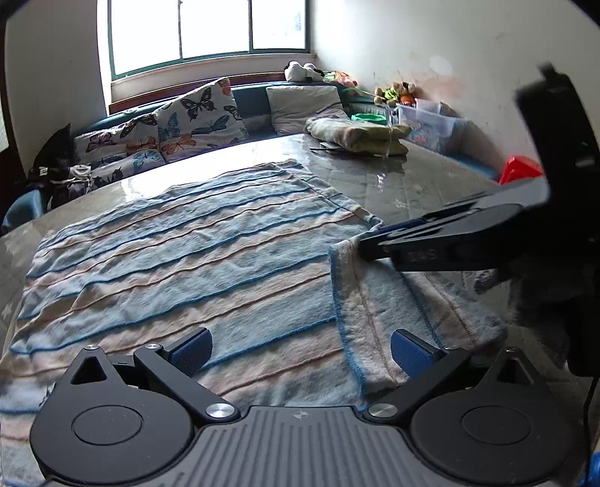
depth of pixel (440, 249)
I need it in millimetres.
140 mm
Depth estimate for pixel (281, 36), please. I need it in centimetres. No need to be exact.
220 cm
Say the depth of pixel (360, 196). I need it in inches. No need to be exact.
13 in
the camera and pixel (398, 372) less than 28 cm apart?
yep
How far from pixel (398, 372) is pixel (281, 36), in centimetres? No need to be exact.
321 cm
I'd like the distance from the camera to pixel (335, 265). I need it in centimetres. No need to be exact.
21 cm
